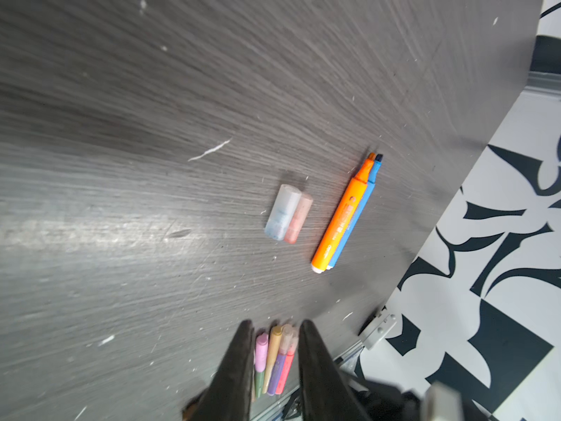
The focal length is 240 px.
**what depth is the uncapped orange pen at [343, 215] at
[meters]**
Its depth is about 0.228 meters.

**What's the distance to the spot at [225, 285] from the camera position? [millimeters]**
That's 180 millimeters.

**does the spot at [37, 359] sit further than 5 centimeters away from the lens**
Yep.

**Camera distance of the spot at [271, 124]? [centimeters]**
Close to 13.5 centimeters.

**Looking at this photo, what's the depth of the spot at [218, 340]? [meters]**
Roughly 0.211 meters from the viewpoint.

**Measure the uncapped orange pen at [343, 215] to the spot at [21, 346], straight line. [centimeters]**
I'd say 22.2 centimeters.

